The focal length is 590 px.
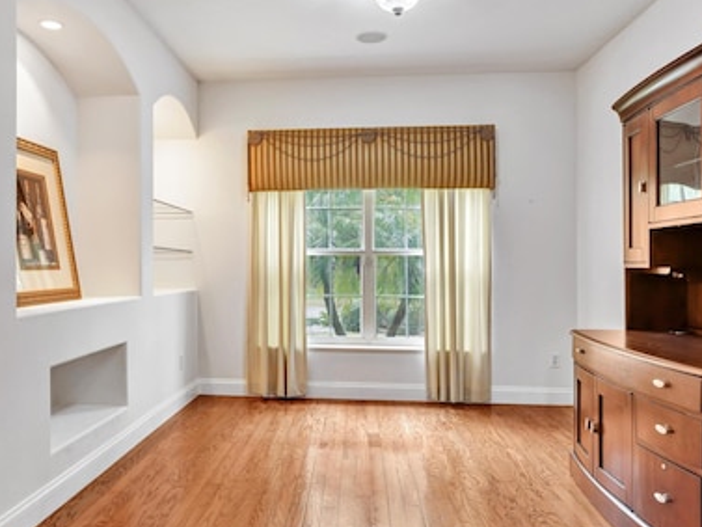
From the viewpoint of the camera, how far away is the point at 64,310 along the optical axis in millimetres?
2781

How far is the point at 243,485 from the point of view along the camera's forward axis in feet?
10.2

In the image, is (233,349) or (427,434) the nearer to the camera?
(427,434)

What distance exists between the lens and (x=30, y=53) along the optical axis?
3127 millimetres

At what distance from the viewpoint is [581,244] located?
5053 mm

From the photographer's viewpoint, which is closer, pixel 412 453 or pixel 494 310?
pixel 412 453

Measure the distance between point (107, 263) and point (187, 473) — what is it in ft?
4.71

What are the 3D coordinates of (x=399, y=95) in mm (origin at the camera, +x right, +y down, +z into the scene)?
(390, -1423, 5121)

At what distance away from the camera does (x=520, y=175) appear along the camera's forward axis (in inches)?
203

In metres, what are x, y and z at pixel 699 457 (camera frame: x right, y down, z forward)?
(1.22, 0.69, 2.29)

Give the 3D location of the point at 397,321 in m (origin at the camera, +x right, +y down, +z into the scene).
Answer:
(0.39, 0.50, 5.28)

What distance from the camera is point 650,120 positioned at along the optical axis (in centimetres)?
312

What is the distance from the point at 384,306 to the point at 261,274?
1114 millimetres

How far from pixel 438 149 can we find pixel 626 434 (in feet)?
9.45

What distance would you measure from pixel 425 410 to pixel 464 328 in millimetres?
755

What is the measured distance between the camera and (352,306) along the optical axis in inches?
208

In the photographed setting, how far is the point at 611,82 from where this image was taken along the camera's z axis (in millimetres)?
4511

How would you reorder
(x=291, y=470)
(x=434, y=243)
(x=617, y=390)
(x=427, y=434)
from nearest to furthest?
(x=617, y=390)
(x=291, y=470)
(x=427, y=434)
(x=434, y=243)

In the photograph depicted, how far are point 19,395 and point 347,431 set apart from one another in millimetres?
2373

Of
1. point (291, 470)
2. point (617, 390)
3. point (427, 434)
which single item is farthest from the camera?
point (427, 434)

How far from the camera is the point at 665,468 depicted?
2.47 metres

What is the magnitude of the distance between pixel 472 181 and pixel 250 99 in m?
2.02

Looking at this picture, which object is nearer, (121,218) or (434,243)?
(121,218)
